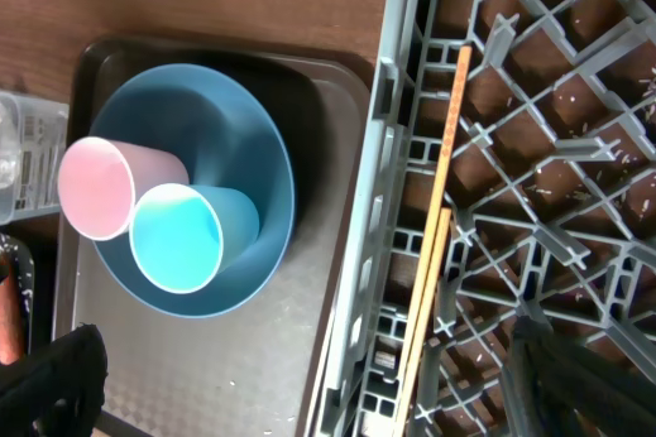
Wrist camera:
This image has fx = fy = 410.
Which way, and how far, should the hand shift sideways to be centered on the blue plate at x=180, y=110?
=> Best guess: 10.5 cm left.
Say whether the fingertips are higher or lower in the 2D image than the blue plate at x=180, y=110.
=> The fingertips are lower in the 2D image.
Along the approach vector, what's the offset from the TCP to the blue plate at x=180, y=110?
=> Around 28.6 cm to go.
